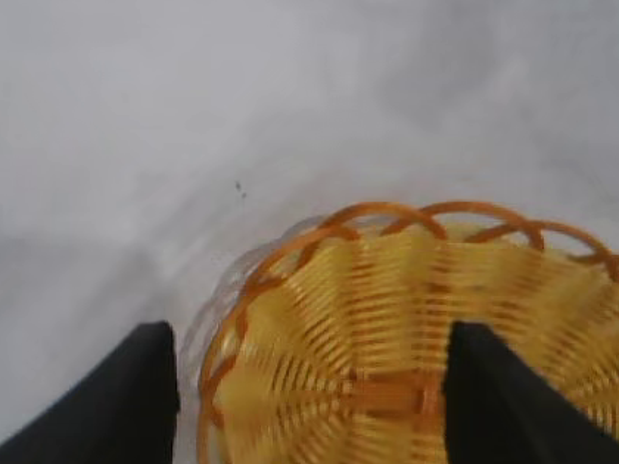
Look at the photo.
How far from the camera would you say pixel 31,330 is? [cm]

Approximately 25.2 cm.

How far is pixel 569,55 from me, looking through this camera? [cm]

Approximately 30.0 cm.

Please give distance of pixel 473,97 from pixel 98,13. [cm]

Approximately 14.2 cm.

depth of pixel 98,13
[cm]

Approximately 26.8 cm.

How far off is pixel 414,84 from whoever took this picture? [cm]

Approximately 28.7 cm.

